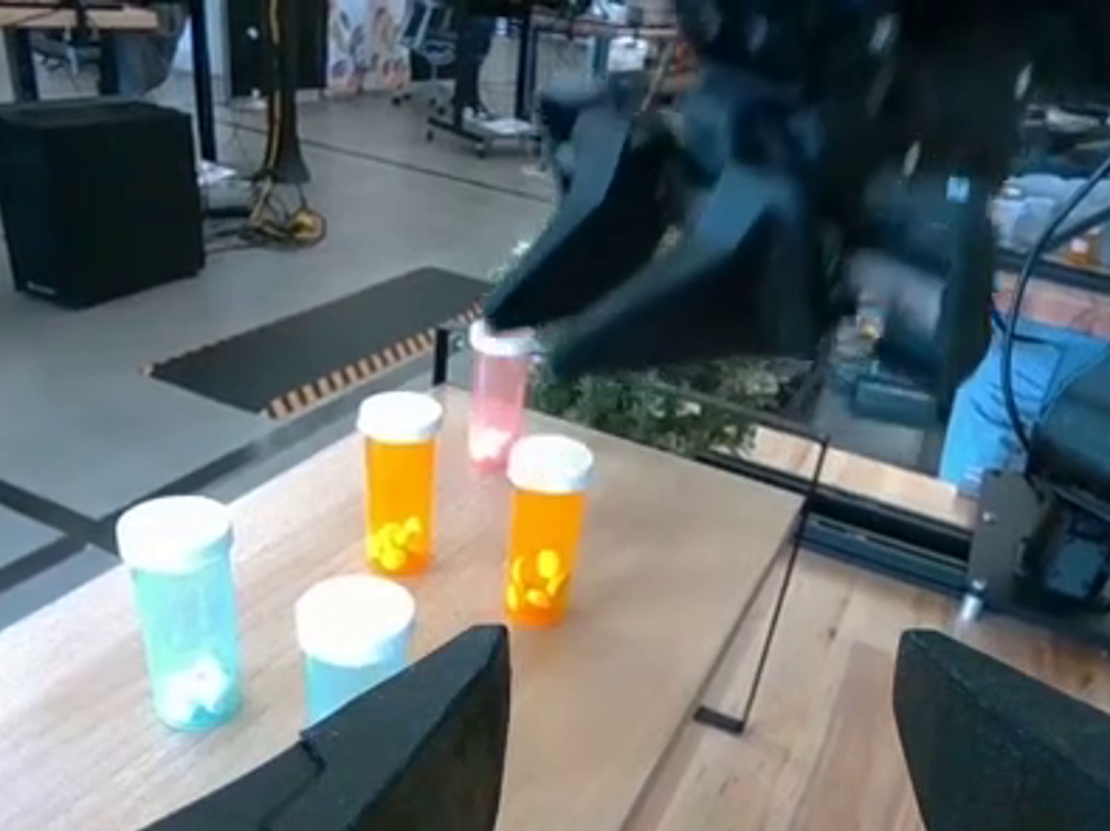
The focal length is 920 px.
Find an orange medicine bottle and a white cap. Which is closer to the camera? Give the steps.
Orange medicine bottle: at (553, 460), depth: about 29.4 cm
White cap: at (176, 525), depth: about 23.3 cm
Depths: 23.3 < 29.4
Closer: white cap
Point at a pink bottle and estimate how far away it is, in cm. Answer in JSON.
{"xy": [508, 384], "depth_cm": 39.2}
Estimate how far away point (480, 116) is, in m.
5.813
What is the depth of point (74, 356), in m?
2.633
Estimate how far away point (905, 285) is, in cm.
28.1
